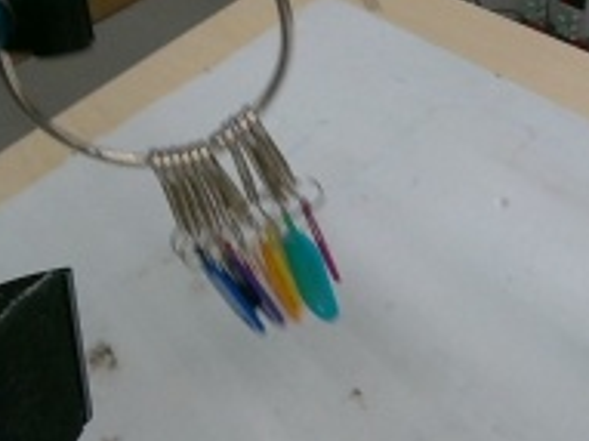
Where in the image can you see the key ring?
(146, 35)

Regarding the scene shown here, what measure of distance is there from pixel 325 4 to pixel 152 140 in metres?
0.20

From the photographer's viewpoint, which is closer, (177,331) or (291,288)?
(291,288)

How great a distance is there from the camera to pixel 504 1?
168.5 cm

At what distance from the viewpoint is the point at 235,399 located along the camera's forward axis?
36.2 centimetres

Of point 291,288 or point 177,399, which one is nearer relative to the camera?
point 291,288

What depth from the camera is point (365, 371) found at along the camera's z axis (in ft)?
1.17

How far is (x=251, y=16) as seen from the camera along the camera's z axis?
0.64 meters

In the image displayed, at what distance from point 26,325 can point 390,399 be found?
0.945 ft

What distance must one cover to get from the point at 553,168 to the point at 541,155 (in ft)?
0.04

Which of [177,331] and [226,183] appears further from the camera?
[177,331]

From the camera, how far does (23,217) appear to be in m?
0.49

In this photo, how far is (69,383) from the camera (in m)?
0.09

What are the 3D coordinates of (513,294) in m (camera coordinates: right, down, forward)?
(0.123, 0.042, 0.368)

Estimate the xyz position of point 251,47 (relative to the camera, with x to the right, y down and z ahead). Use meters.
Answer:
(-0.035, -0.144, 0.574)

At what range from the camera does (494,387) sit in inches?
13.21

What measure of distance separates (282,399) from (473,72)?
284mm

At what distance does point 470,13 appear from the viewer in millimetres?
567
